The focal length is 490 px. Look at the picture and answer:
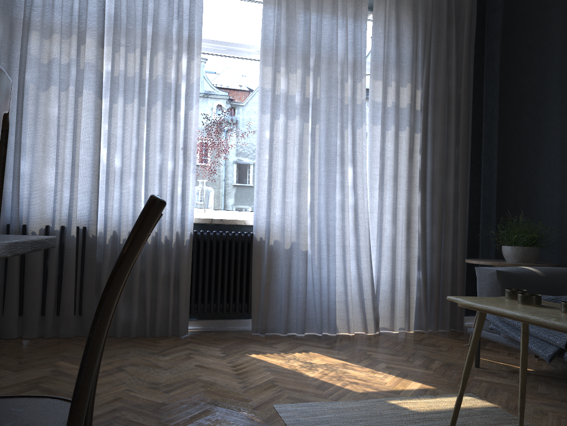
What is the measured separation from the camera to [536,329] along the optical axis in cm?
234

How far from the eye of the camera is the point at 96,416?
195 cm

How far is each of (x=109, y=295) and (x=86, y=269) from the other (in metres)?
2.73

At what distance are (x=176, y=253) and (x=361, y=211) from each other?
1419mm

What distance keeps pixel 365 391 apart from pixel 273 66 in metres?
2.37

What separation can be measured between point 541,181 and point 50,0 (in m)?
3.68

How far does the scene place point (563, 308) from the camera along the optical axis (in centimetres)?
148

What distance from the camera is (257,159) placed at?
3.62 metres

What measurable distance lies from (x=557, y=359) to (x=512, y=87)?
2.50 meters

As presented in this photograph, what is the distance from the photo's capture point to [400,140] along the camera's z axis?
388cm

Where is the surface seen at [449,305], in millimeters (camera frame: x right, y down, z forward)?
(1341, 682, 3970)

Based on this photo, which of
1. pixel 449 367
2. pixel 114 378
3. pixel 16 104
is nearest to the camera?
pixel 114 378

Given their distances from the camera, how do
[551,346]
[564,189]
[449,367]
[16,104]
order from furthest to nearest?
[564,189]
[16,104]
[449,367]
[551,346]

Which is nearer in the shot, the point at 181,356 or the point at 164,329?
the point at 181,356

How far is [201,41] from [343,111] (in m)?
1.16

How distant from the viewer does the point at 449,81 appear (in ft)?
13.2

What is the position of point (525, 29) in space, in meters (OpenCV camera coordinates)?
(1.92, -1.52, 3.89)

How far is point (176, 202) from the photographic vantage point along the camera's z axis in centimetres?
341

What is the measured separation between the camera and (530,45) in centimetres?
383

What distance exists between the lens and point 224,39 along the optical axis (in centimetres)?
395

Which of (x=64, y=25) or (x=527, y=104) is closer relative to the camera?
(x=64, y=25)

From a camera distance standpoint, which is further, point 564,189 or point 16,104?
point 564,189

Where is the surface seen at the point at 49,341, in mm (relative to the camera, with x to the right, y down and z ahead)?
(-1499, 773, 3139)
